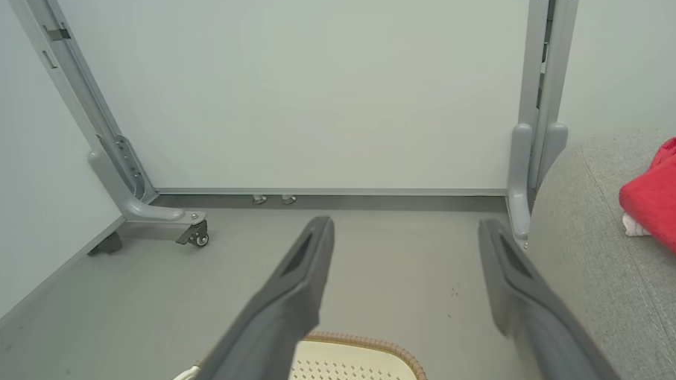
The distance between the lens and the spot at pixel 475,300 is 66.5 centimeters.
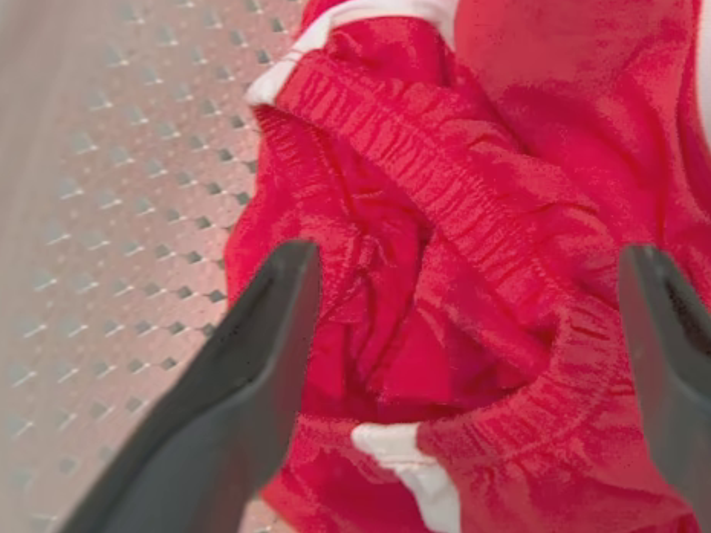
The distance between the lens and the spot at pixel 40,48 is 19.9 centimeters.
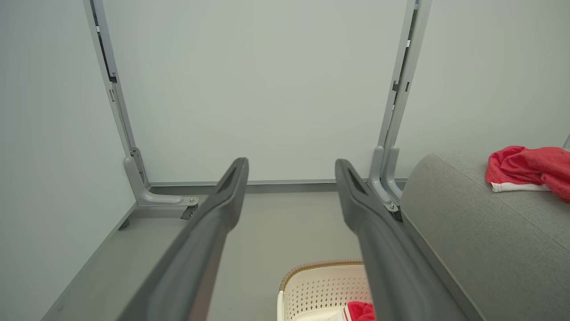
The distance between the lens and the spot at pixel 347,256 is 72.2 centimeters.
